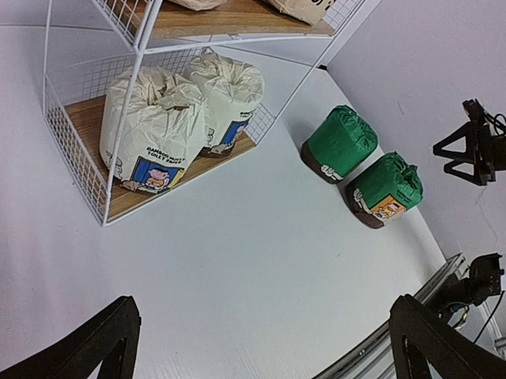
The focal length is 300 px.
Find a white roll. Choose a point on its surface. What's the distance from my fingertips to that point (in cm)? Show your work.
Where the fingertips would meet: pixel (264, 318), depth ≈ 9.3 cm
White roll: pixel (228, 112), depth ≈ 38.0 cm
Forward = object depth - fingertip depth = 38.0 - 9.3 = 28.7 cm
Right of the fingertips ≈ -4.9 cm
Down from the fingertips ≈ -12.1 cm
Distance = sqrt(forward^2 + right^2 + down^2) = sqrt(28.7^2 + (-4.9)^2 + (-12.1)^2) = 31.5 cm
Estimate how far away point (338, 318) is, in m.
0.40
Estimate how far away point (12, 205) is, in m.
0.26
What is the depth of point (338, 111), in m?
0.54
